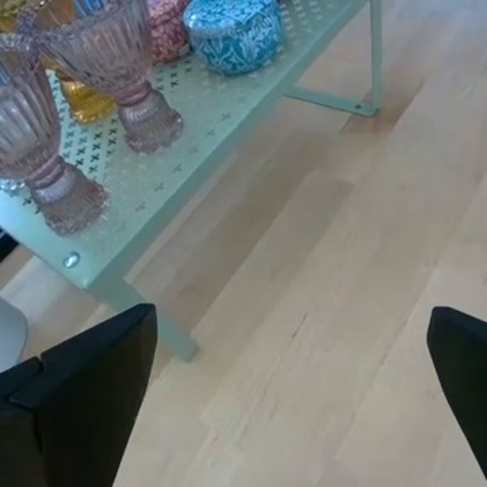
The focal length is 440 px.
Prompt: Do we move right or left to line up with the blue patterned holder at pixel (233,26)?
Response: left

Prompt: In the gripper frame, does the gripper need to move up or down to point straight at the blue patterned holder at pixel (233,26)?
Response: up

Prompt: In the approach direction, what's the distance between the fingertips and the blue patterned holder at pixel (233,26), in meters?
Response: 0.201m

